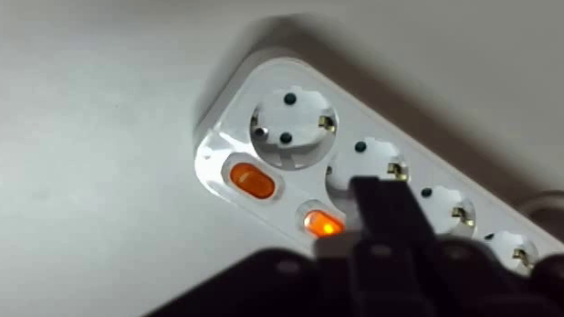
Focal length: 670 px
1. the depth at point x=141, y=252? Give it in cm. No need to be exact.
35 centimeters
2. From where the camera stands, is point x=73, y=40 or point x=517, y=135 closer?
point x=73, y=40
3. How far away does point x=50, y=311 sit from the point where this was shot? Give it in cm. No need to be exact.
35 centimeters
4. Say the depth of point x=7, y=146. Give it in cm. No need to be exact.
32 centimeters
5. dist point x=141, y=252 to point x=50, y=311? Give it in cm. No need to be exact.
6 centimeters
